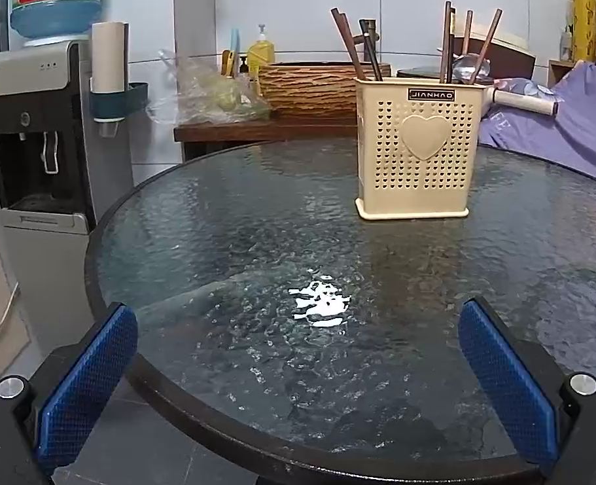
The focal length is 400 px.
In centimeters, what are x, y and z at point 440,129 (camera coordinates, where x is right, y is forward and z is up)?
(15.5, 40.2, 11.9)

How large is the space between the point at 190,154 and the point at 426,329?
0.951 metres

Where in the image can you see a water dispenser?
(44, 139)

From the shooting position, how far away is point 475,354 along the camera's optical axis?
4.04 inches

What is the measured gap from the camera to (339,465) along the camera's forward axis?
7.12 inches

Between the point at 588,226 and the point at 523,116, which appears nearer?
the point at 588,226

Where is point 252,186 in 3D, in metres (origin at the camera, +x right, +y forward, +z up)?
(-0.065, 0.570, 0.080)

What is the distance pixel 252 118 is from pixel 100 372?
1.013 metres

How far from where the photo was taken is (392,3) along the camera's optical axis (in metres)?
1.195

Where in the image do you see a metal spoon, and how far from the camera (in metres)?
(469, 67), 0.421 metres

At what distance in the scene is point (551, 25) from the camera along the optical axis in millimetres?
1159

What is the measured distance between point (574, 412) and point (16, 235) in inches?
46.72

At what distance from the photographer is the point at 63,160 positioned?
82.9cm

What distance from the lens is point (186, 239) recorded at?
42.0 centimetres

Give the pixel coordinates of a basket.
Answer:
[313, 87]

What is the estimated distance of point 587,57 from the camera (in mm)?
1029

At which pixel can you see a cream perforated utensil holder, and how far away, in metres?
[417,149], 0.414 metres

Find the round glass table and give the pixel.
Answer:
(234, 244)

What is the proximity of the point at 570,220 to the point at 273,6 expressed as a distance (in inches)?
47.71

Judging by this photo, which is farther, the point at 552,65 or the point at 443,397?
the point at 552,65

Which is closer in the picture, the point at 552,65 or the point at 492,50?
the point at 492,50

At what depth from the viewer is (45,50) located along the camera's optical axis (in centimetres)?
69.4
